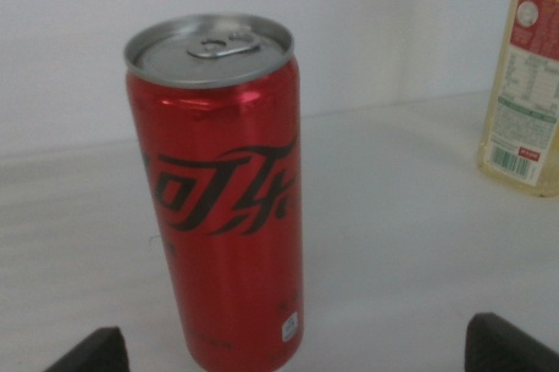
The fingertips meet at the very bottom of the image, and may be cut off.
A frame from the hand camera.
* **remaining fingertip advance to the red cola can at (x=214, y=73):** 6.3 cm
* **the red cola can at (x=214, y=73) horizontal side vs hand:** left
